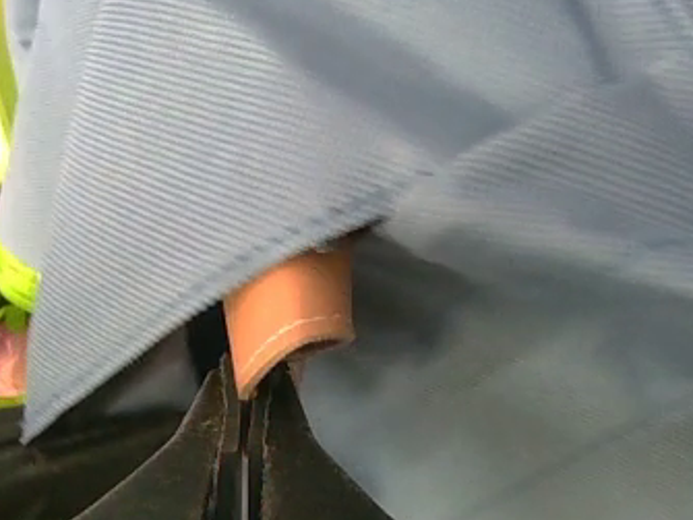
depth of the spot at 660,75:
12.4cm
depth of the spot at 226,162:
13.3cm
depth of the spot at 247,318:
13.3cm
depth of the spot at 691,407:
14.6cm
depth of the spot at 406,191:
12.4cm
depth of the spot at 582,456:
15.8cm
